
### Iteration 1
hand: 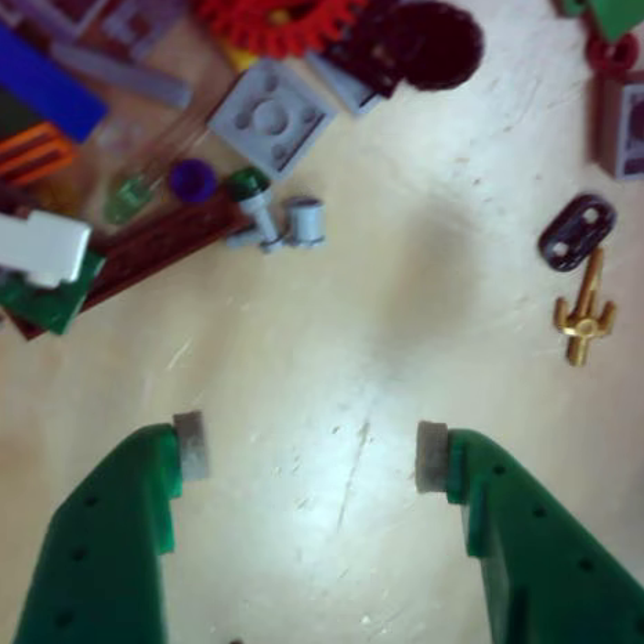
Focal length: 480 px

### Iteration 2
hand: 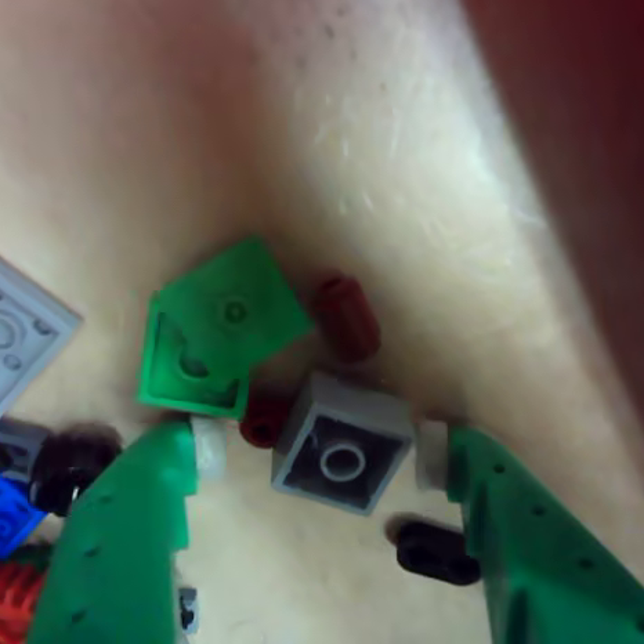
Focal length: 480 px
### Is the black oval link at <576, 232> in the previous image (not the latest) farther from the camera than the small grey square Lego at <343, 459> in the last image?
yes

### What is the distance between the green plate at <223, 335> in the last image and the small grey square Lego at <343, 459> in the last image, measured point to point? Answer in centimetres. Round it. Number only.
4

